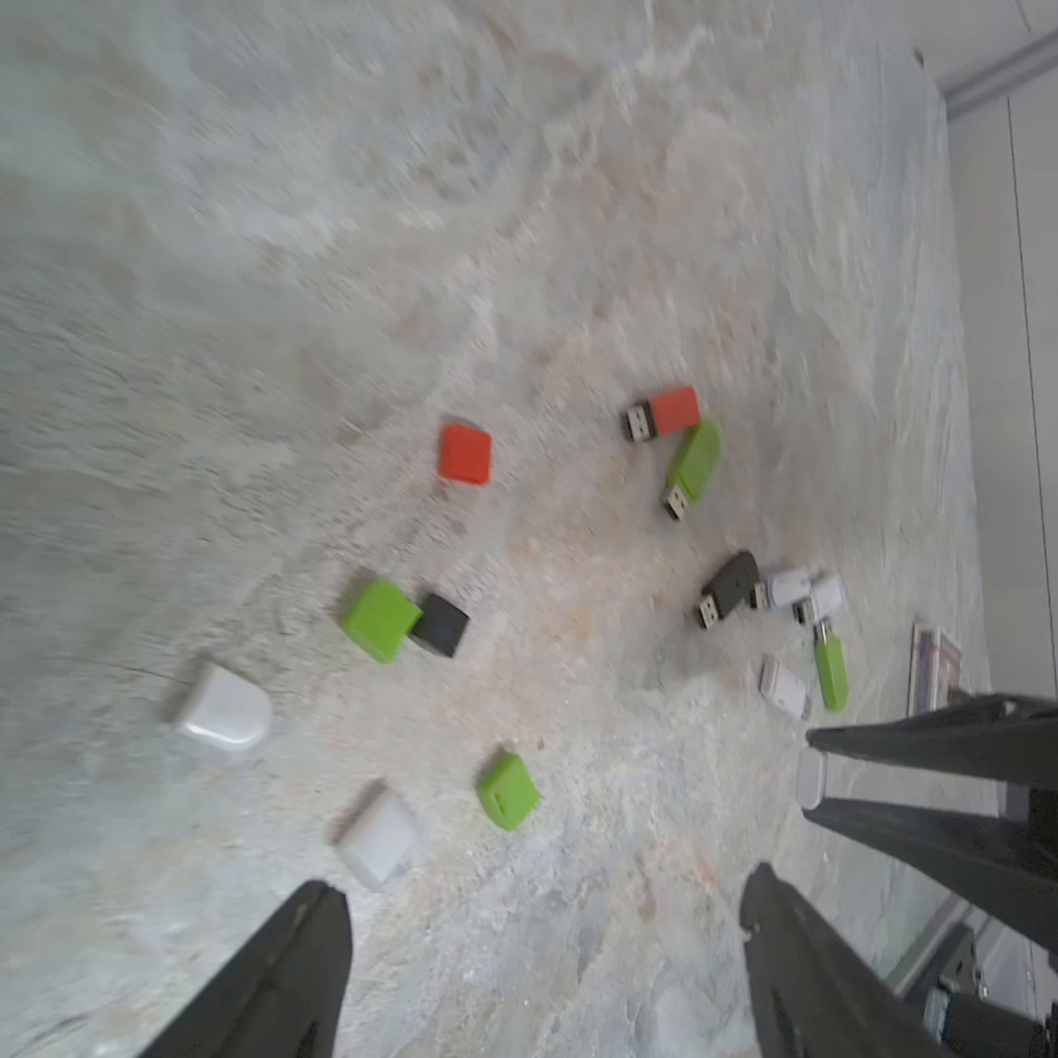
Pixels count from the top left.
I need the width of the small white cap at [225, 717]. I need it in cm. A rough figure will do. 2
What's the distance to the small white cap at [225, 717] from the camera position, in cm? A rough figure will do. 15
